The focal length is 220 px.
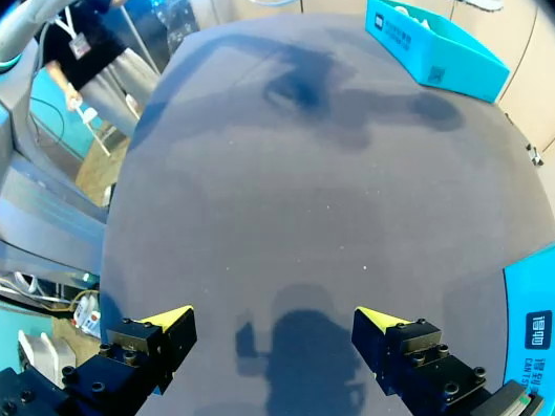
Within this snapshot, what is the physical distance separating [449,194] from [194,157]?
398mm

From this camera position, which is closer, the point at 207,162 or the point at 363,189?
the point at 363,189

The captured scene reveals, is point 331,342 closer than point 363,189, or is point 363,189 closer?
point 331,342

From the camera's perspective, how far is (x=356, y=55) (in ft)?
1.40

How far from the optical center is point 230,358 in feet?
0.67

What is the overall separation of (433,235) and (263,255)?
8.76 inches

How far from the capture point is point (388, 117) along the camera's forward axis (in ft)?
1.06

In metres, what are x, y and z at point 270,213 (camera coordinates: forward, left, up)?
(0.274, 0.009, -0.006)

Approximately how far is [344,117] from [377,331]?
0.33 meters

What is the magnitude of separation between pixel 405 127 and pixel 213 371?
45.6cm

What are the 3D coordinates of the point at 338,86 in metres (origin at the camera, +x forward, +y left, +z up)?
(0.369, -0.116, 0.237)

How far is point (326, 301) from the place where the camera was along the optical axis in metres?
0.22

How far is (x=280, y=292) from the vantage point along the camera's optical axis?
0.763ft

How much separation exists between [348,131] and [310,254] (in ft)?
0.66

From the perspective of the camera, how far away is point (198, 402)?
7.09 inches

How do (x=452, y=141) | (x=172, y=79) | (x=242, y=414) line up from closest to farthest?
(x=242, y=414) → (x=452, y=141) → (x=172, y=79)

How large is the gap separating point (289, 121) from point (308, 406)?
0.40m

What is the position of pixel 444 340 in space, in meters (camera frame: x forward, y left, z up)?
(0.176, -0.209, -0.155)

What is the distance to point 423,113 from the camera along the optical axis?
325 millimetres

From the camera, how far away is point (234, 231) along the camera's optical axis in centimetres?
27.0

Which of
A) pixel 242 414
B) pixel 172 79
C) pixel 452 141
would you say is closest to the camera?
pixel 242 414

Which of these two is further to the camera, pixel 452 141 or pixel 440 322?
pixel 452 141

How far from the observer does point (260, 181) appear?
0.29 m
